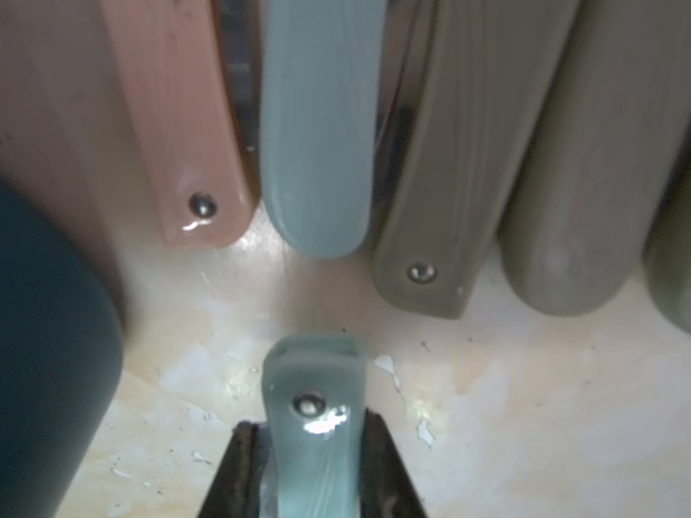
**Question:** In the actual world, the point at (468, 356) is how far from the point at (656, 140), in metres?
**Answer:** 0.060 metres

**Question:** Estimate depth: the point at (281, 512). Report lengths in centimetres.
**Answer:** 9.2 centimetres

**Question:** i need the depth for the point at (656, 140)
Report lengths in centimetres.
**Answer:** 6.9 centimetres

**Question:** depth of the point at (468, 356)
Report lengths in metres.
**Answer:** 0.108 metres

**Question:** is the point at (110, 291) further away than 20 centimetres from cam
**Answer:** Nope

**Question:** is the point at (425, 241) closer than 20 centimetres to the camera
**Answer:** Yep

